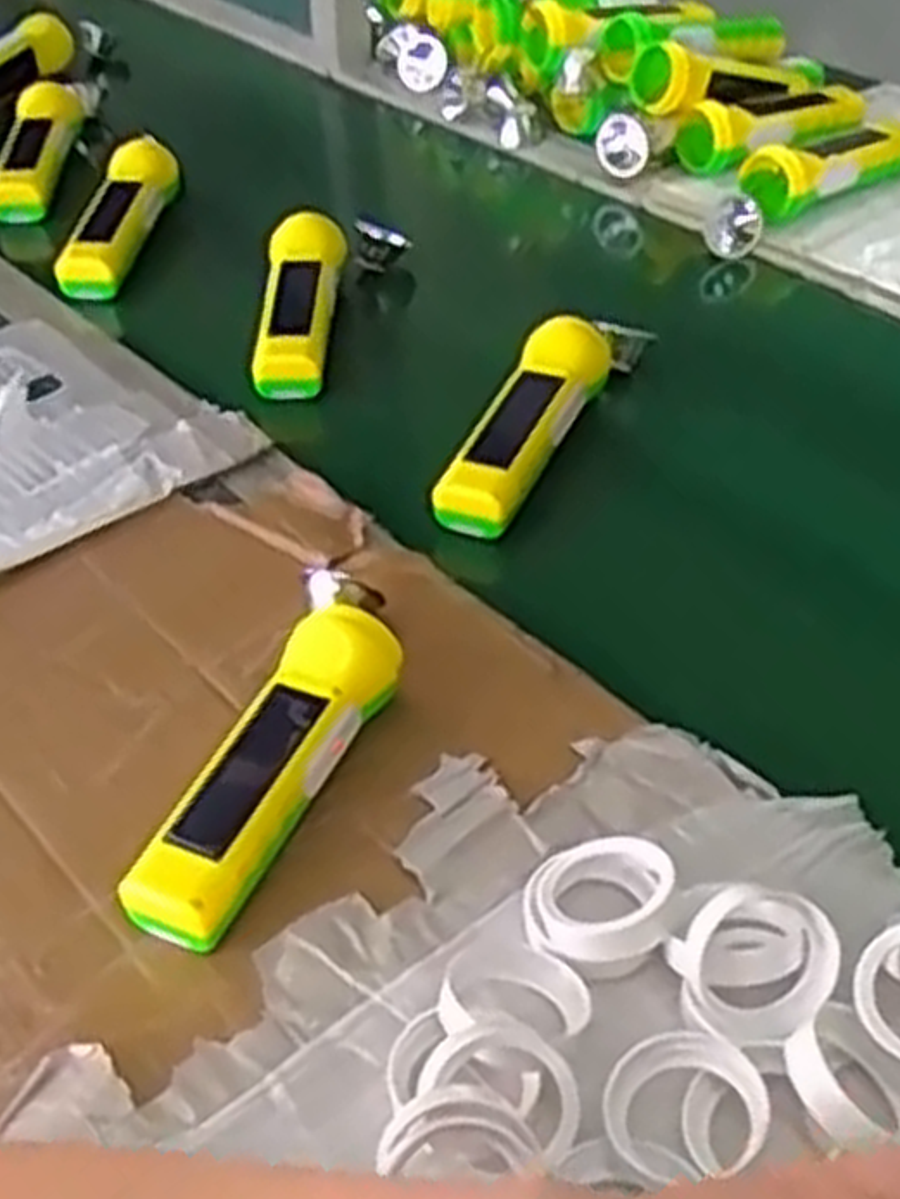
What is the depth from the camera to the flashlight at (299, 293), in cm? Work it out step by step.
Opposite edges: (313, 210), (286, 401)
True size parallel to the image plane ≈ 12.2 cm
Size in the image = √((313 − 286)² + (401 − 210)²) = 193 px
Focal length ≈ 1370 px
Depth = focal length × true size ÷ size in the image = 1370 × 12.2 ÷ 193 = 86.6 cm
